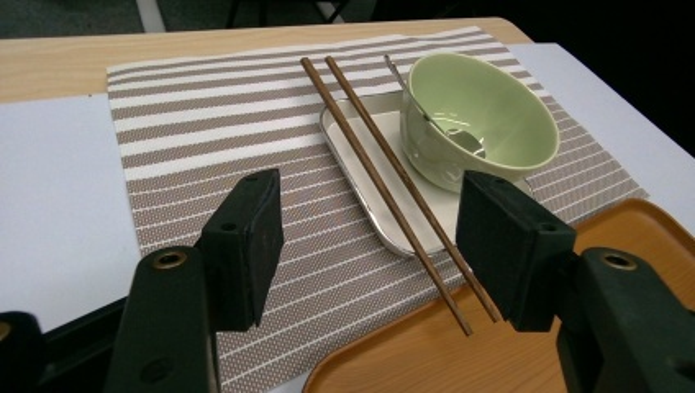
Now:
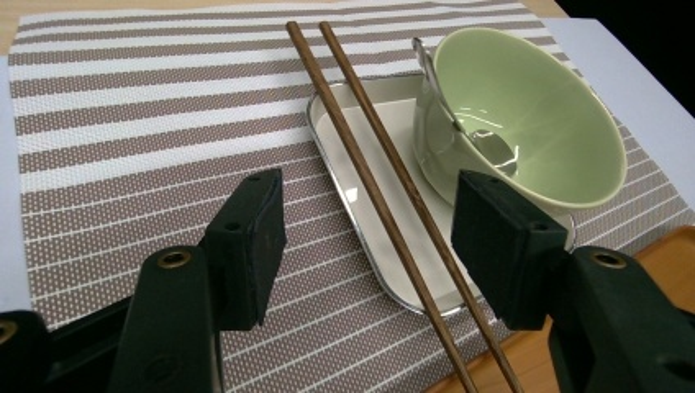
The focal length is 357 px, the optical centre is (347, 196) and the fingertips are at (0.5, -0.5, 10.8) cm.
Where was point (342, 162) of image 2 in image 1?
[349, 156]
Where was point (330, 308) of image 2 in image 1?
[339, 259]
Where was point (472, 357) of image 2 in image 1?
[454, 288]
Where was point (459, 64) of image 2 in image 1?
[431, 81]
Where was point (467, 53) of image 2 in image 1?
[436, 72]
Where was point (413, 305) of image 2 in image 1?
[407, 250]
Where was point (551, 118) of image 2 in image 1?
[507, 117]
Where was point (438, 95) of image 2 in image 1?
[412, 99]
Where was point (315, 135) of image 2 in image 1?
[327, 137]
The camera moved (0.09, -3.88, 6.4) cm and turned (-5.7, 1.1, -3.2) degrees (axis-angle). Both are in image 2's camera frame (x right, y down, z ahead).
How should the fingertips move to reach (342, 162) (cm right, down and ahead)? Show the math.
In image 1: (349, 156)
Lens distortion: small
Corrected for the turn = (349, 156) rotated by (5.7, -1.1, 3.2) degrees = (345, 120)
Shift in y = 120 - 162 = -42 px
Pixels from centre = 120 - 196 = -76 px
Depth = (focal length · move down - pixels from centre · move ahead) / shift = (357 · (-3.88) - (-76) · 6.4) / (-42) = (-1385.16 - (-486.4)) / (-42) = -898.76 / (-42) = 21.4 cm
Right of the camera = (x - centre x) · depth / focal length = (342 - 347) · 21.4 / 357 = -0.3 cm
Down from the camera = (y - centre y) · depth / focal length = (162 - 196) · 21.4 / 357 = -2.0 cm
Offset = (right, down, depth) - fingertips = (-0.3, -2.0, 21.4) - (0.5, -0.5, 10.8) = (-0.8, -1.5, 10.6) cm
Between the fingers? no
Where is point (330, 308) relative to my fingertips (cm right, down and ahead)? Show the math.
In image 1: (339, 259)
Lens distortion: small
Corrected for the turn = (339, 259) rotated by (5.7, -1.1, 3.2) degrees = (330, 222)
Shift in y = 222 - 308 = -86 px
Pixels from centre = 222 - 196 = 26 px
Depth = (focal length · move down - pixels from centre · move ahead) / shift = (357 · (-3.88) - 26 · 6.4) / (-86) = (-1385.16 - 166.4) / (-86) = -1551.56 / (-86) = 18.0 cm
Right of the camera = (x - centre x) · depth / focal length = (330 - 347) · 18.0 / 357 = -0.9 cm
Down from the camera = (y - centre y) · depth / focal length = (308 - 196) · 18.0 / 357 = 5.6 cm
Offset = (right, down, depth) - fingertips = (-0.9, 5.6, 18.0) - (0.5, -0.5, 10.8) = (-1.4, 6.1, 7.2) cm
Between the fingers? no
